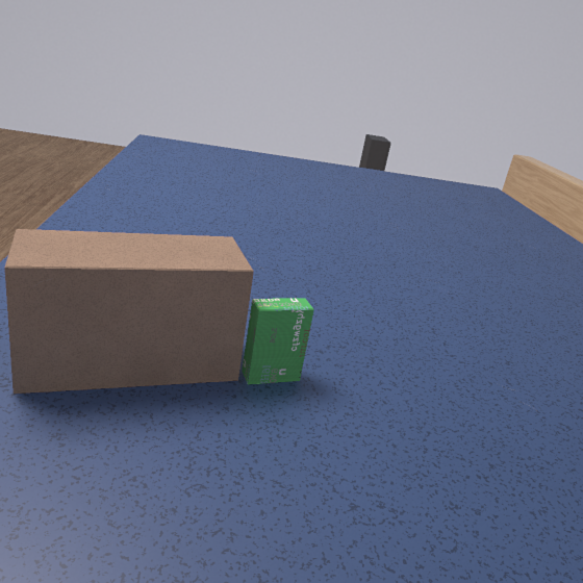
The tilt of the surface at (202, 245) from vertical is 90 degrees.
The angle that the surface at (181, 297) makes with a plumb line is 0 degrees.
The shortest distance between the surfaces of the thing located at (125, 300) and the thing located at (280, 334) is 0.5cm.
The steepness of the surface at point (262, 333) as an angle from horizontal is 90 degrees.
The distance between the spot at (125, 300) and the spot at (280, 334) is 10.5cm.
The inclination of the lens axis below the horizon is 25 degrees.
